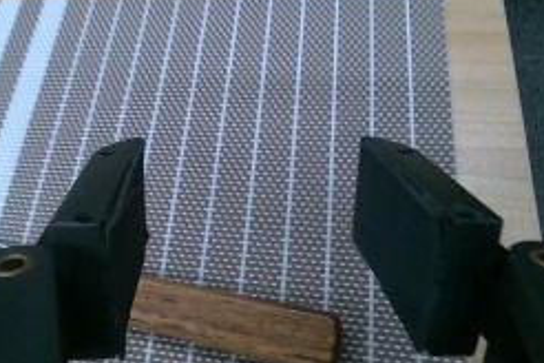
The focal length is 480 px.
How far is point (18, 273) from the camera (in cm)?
6.4
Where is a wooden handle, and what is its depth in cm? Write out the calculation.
Pixel: (281, 335)
Edges: (231, 350), (243, 296)
Size in pixels = √((243 − 231)² + (350 − 296)²) = 55 px
Real size ≈ 1.5 cm
Depth = focal length × real size ÷ size in pixels = 480 × 1.5 ÷ 55 = 13.1 cm
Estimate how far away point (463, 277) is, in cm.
7.1
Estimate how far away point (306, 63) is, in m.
0.18
